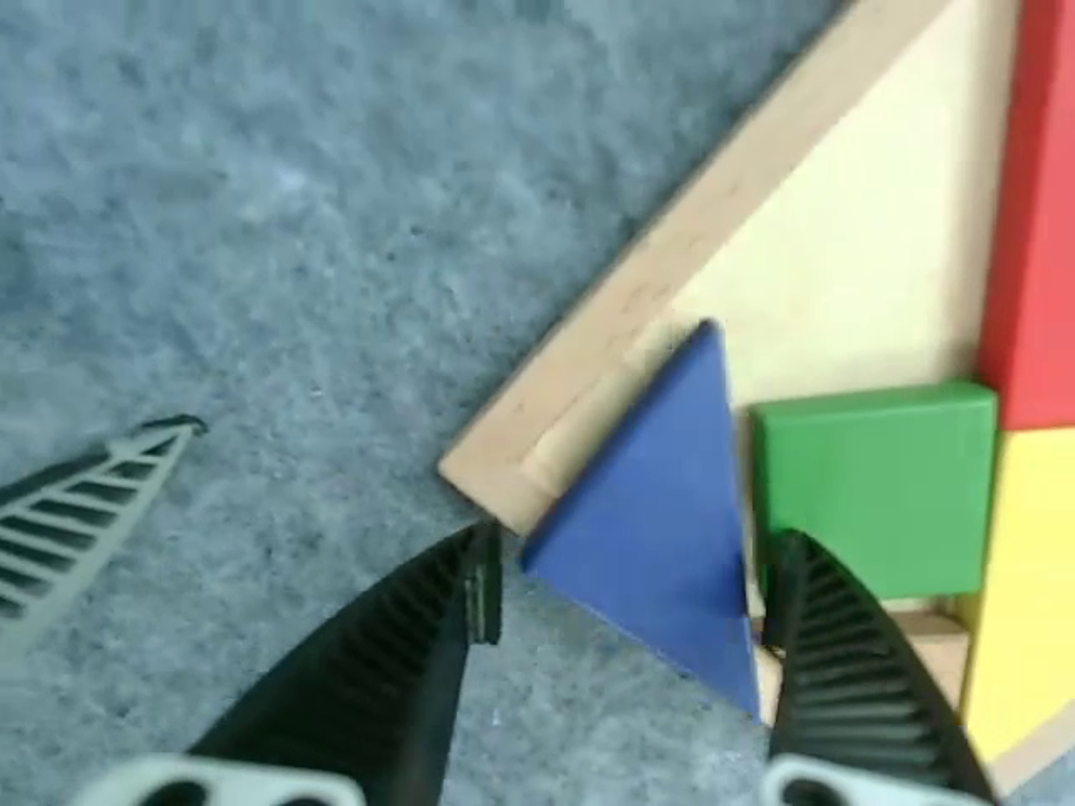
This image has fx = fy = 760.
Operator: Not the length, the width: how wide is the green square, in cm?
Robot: Something like 3.6 centimetres.
